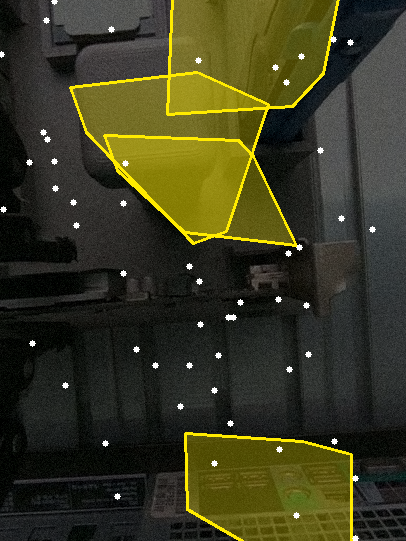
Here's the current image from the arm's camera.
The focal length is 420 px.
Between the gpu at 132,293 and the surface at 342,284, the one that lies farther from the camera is the gpu at 132,293.
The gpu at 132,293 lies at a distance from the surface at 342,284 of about 0.075 m.
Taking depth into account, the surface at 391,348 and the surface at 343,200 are 0.086 m apart.
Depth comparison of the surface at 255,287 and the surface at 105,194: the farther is the surface at 105,194.
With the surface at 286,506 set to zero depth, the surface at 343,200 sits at 0.051 m.
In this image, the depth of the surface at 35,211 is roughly 0.219 m.
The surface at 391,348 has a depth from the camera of 0.233 m.
